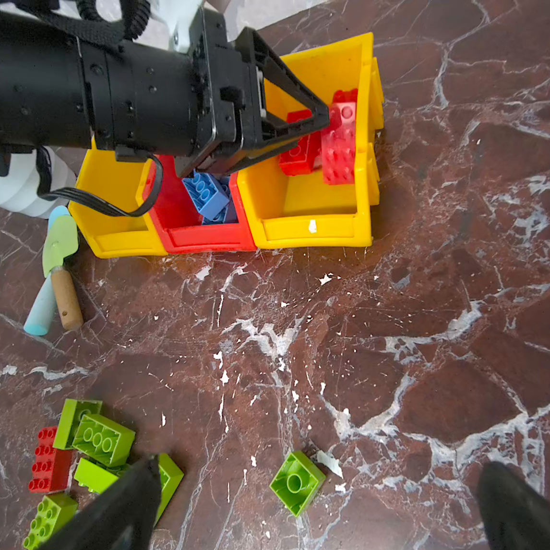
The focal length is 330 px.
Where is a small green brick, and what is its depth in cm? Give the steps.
Pixel: (295, 484)
Opposite edges: (279, 471), (315, 495)
Size in pixels = √((315 − 279)² + (495 − 471)²) = 43 px
Physical size ≈ 3.4 cm
Distance = focal length × physical size ÷ size in pixels = 330 × 3.4 ÷ 43 = 26.1 cm
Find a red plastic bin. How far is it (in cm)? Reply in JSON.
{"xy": [184, 234], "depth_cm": 36.1}
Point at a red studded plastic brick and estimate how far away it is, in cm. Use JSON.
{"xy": [53, 460], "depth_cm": 36.3}
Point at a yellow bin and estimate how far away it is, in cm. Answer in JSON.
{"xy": [315, 224], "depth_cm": 30.4}
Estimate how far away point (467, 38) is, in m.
0.36
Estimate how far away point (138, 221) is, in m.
0.46
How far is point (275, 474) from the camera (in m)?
0.29
